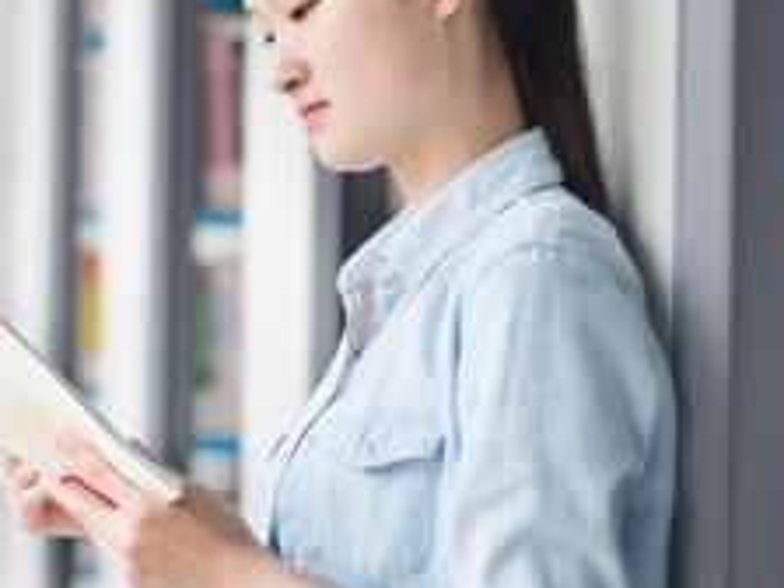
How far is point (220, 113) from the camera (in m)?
4.793
